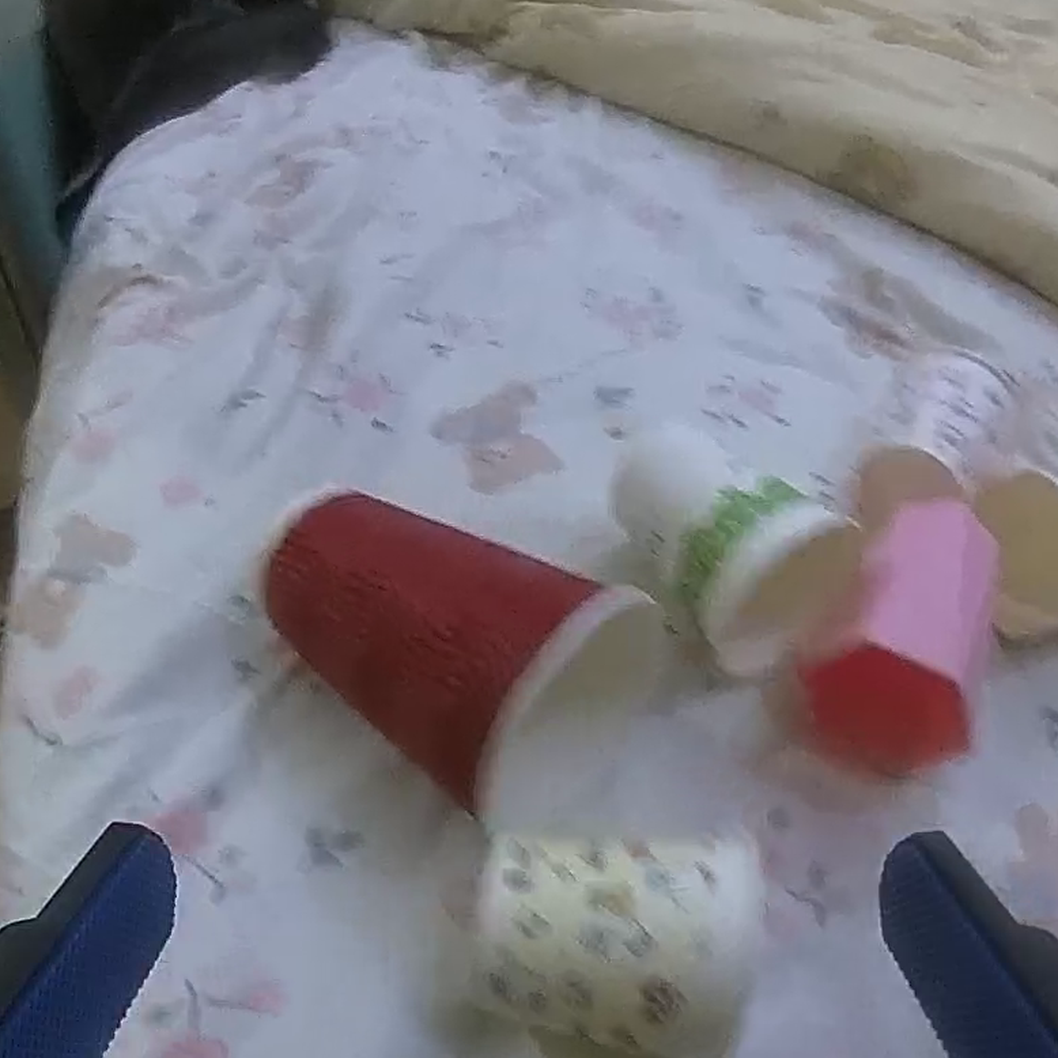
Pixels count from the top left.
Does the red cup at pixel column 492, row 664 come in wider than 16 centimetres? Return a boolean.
false

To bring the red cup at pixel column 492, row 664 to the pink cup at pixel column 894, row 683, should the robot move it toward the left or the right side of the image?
right

